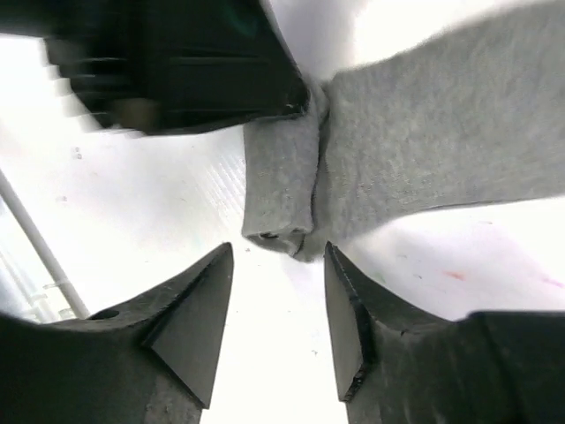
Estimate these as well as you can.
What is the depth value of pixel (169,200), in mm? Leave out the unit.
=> 230
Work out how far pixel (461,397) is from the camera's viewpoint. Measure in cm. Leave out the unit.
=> 3.7
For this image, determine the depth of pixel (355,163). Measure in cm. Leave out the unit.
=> 18.4
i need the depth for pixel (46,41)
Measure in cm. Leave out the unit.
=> 10.9
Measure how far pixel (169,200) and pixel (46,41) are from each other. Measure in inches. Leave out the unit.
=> 5.1
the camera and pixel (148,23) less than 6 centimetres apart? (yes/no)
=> no
